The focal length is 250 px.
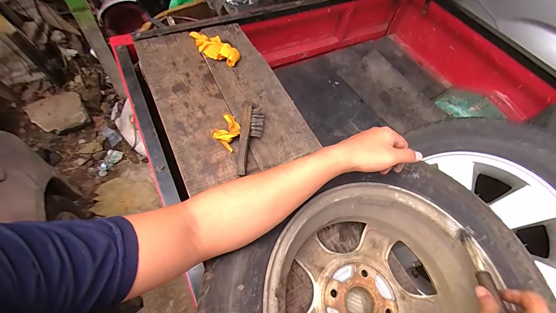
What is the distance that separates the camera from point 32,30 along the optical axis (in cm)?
124.3

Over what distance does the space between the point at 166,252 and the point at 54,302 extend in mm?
91

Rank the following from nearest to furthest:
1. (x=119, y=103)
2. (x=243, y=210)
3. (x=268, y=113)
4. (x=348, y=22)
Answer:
(x=243, y=210) < (x=268, y=113) < (x=348, y=22) < (x=119, y=103)

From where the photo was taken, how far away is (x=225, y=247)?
1.071 ft

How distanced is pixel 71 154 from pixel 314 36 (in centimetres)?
147.0

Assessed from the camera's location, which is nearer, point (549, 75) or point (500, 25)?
point (549, 75)

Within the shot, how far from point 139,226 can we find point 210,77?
0.534m

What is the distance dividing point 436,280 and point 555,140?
0.379 meters

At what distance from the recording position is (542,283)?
0.375 m

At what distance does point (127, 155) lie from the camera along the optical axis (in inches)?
56.22

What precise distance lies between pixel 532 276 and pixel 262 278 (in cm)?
40.0

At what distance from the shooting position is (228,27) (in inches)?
32.81

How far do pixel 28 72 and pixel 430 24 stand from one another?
2.135 metres

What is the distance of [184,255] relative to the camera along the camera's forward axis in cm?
28.6

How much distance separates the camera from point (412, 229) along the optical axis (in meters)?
0.462

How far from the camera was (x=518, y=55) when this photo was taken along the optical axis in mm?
1042

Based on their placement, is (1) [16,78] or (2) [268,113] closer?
(2) [268,113]

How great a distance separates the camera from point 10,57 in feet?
4.213

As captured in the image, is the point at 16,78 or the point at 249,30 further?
the point at 16,78

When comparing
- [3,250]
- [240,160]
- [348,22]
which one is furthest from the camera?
[348,22]

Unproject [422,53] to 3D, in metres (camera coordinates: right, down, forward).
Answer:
(0.782, -0.556, 1.373)

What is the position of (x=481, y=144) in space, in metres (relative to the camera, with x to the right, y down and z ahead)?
(0.469, -0.027, 0.585)

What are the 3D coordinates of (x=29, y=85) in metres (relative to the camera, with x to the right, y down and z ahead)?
(-1.397, -0.397, 1.427)
